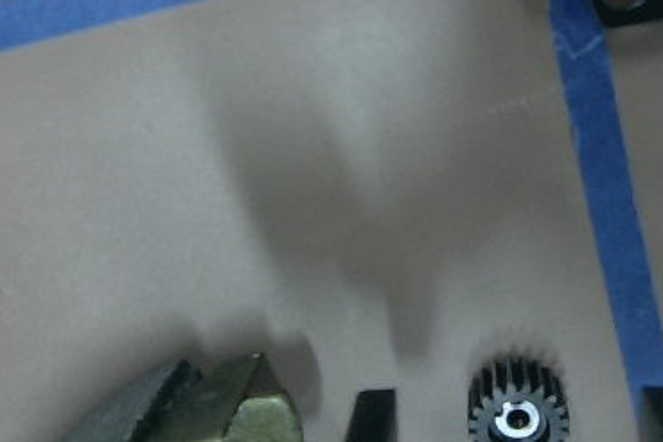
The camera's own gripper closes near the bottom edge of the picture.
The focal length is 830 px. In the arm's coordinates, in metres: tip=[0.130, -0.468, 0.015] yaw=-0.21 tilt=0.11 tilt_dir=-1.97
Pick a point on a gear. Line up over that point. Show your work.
Gear: at (516, 406)
Spot straight below the gripper: (512, 389)
Error right in the image ≈ 0.001 m
Error up in the image ≈ -0.004 m
Image right, in the arm's axes = (cos(yaw), sin(yaw)) = (cos(-0.21), sin(-0.21)) = (0.978, -0.208)
Image up, in the arm's axes = (-sin(yaw), cos(yaw)) = (0.208, 0.978)
Move = error right × image right + error up × image up = 0.001 × (0.978, -0.208) + (-0.004) × (0.208, 0.978) = (0.000, -0.004) m
New position = tip + move = (0.130, -0.468) + (0.000, -0.004) = (0.130, -0.472) m
Distance to move = √(0.000² + (-0.004)²) = 0.004 m
Already lined up (within 0.02 m)? 0.004 < 0.02, so yes
